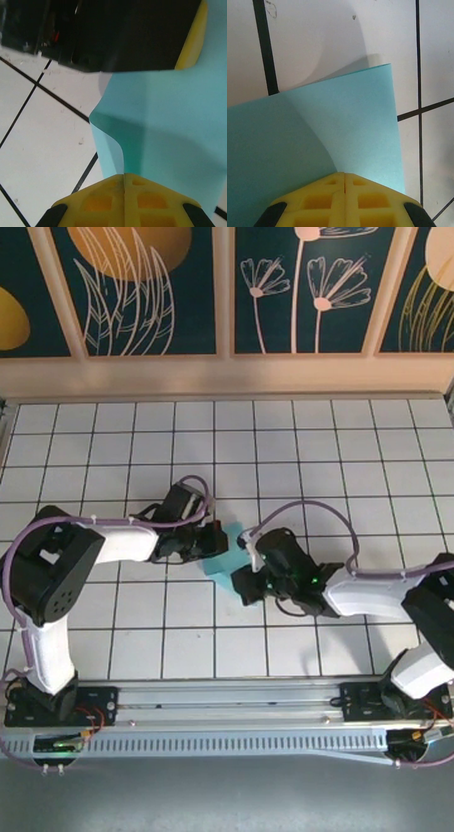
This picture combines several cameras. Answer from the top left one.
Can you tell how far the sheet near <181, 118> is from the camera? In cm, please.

The sheet near <181, 118> has a depth from the camera of 11.9 cm.

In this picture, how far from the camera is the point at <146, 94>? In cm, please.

Along the camera's viewing axis, the point at <146, 94> is 13.4 cm out.

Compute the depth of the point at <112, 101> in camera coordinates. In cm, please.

In this image, the depth of the point at <112, 101> is roughly 14.5 cm.

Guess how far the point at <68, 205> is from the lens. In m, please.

The point at <68, 205> sits 0.063 m from the camera.

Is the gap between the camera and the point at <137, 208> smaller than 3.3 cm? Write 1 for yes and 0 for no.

0

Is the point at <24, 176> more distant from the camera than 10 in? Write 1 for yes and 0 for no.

0

